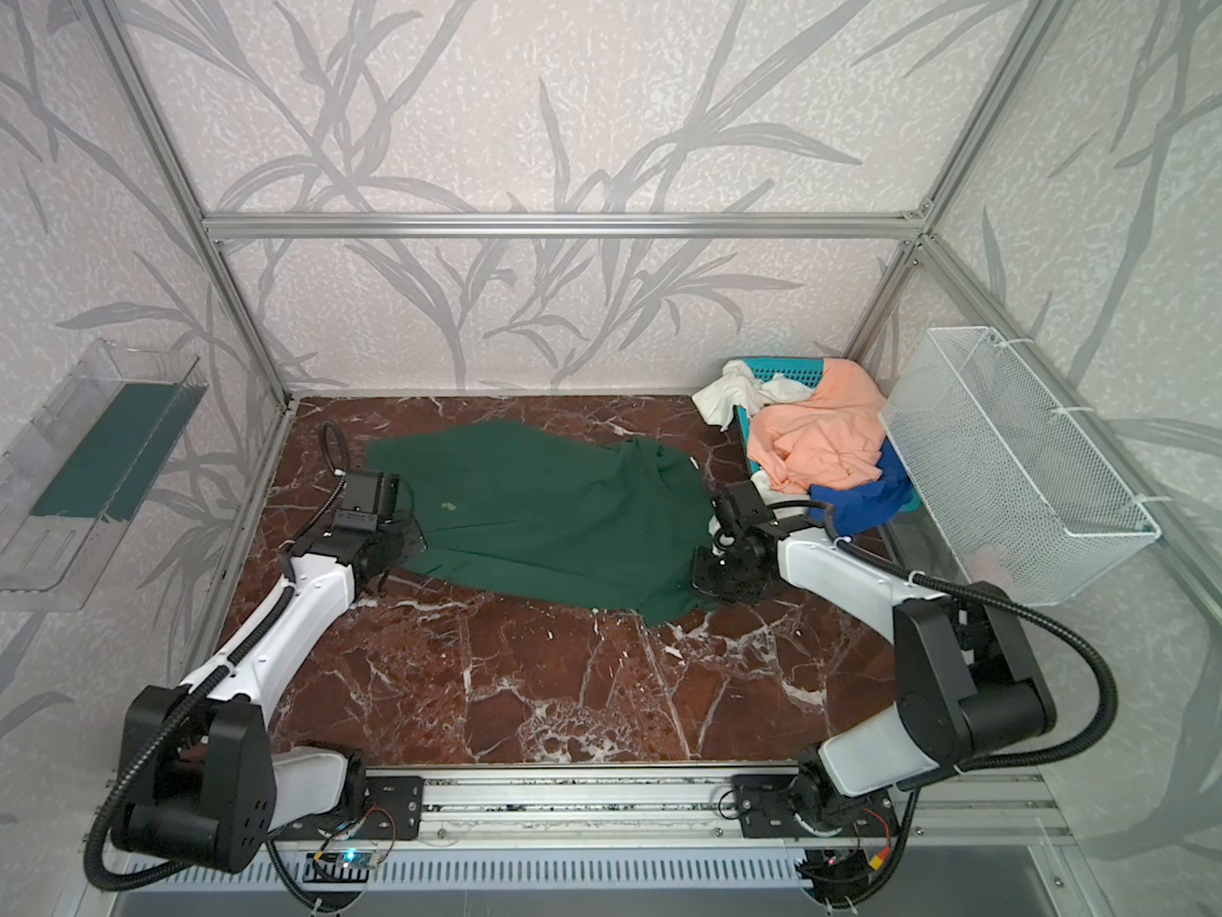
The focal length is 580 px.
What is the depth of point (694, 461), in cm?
109.1
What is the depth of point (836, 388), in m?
1.16
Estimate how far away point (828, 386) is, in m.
1.16
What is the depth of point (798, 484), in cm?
97.3
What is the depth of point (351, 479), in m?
0.68
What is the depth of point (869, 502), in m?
0.92
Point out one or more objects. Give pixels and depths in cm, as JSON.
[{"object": "teal plastic laundry basket", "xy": [808, 373], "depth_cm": 117.3}, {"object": "peach pink t-shirt", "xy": [830, 438], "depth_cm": 103.5}]
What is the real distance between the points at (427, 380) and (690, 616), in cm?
72.2
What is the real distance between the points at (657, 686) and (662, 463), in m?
0.41
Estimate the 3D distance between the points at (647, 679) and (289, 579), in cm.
55.3
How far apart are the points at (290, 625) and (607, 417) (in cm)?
82.2
